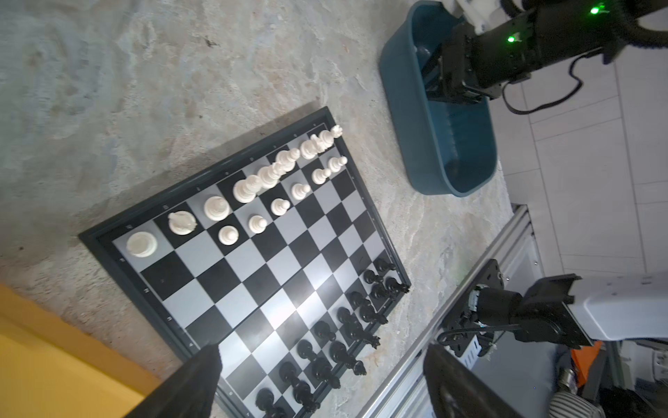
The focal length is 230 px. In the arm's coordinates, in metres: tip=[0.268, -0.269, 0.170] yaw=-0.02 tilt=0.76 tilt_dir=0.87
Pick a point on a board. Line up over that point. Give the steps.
Board: pixel (244, 296)
Where the gripper would land: (240, 295)
Gap right in the picture ≈ 0.004 m
Gap up in the picture ≈ -0.001 m
Picture right, in the arm's axes = (cos(yaw), sin(yaw)) = (cos(-0.02), sin(-0.02)) = (1.000, -0.020)
Picture up, in the arm's axes = (-sin(yaw), cos(yaw)) = (0.020, 1.000)
Move = gap right × picture right + gap up × picture up = 0.004 × (1.000, -0.020) + (-0.001) × (0.020, 1.000) = (0.004, -0.001) m
Goal = tip + move = (0.268, -0.269) + (0.004, -0.001) = (0.272, -0.270) m
Distance to move = √(0.004² + (-0.001)²) = 0.004 m
Lined up before the move (within 0.02 m)? 0.004 < 0.02, so yes
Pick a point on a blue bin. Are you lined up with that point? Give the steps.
Blue bin: pixel (444, 132)
Where the gripper would land: (240, 295)
Gap right in the picture ≈ 0.352 m
Gap up in the picture ≈ 0.236 m
Picture right, in the arm's axes = (cos(yaw), sin(yaw)) = (cos(-0.02), sin(-0.02)) = (1.000, -0.020)
Picture up, in the arm's axes = (-sin(yaw), cos(yaw)) = (0.020, 1.000)
Move = gap right × picture right + gap up × picture up = 0.352 × (1.000, -0.020) + 0.236 × (0.020, 1.000) = (0.357, 0.229) m
Goal = tip + move = (0.268, -0.269) + (0.357, 0.229) = (0.625, -0.040) m
Distance to move = √(0.357² + 0.229²) = 0.424 m
Lined up (within 0.02 m)? 0.424 ≥ 0.02, so no
